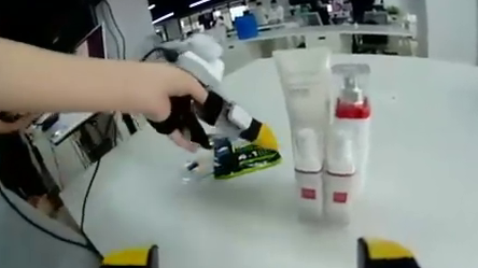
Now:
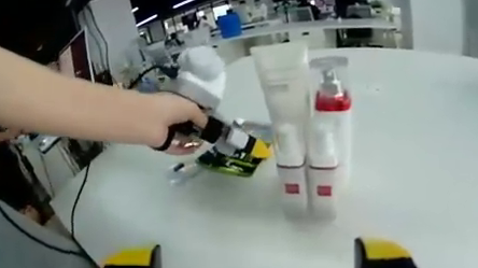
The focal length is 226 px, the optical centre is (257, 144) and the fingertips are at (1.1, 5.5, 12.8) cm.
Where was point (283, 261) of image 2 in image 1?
[294, 264]
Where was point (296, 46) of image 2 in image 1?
[319, 51]
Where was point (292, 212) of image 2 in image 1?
[306, 217]
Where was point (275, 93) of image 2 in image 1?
[295, 97]
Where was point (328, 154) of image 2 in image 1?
[347, 161]
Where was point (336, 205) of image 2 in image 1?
[350, 211]
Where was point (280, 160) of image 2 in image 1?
[298, 165]
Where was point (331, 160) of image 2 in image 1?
[348, 167]
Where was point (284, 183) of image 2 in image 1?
[301, 188]
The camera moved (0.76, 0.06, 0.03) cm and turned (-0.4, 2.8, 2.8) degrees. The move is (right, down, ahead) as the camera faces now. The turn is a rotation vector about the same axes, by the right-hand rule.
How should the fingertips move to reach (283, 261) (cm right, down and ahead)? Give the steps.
Same point in image 1: (294, 264)
Lens distortion: too large to triangulate
Depth by eye ~ 21.2 cm
Right of the camera ~ 2.7 cm
Down from the camera ~ 12.2 cm
Offset = (right, down, depth) - fingertips = (2.7, 12.2, 21.2) - (1.1, 5.5, 12.8) = (1.6, 6.7, 8.4) cm
Would closing now pinch that exact spot? no
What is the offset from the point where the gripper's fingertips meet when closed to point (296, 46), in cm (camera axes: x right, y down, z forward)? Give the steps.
Same point in image 1: (319, 51)
Lens distortion: too large to triangulate
Depth by eye ~ 20.9 cm
Right of the camera ~ 3.9 cm
Down from the camera ~ -9.7 cm
Offset = (right, down, depth) - fingertips = (3.9, -9.7, 20.9) - (1.1, 5.5, 12.8) = (2.8, -15.2, 8.1) cm
Would closing now pinch that exact spot? no
